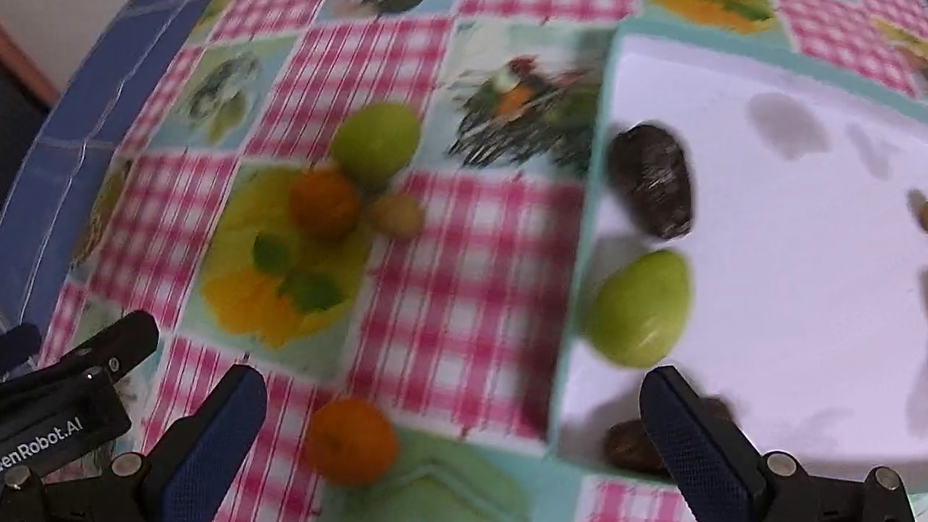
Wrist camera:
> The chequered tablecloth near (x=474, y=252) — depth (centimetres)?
21.5
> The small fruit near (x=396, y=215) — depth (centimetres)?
20.9
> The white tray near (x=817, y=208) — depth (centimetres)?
17.8
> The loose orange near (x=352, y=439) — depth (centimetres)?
16.1
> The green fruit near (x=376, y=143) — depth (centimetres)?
21.6
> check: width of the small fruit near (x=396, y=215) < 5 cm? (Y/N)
Y
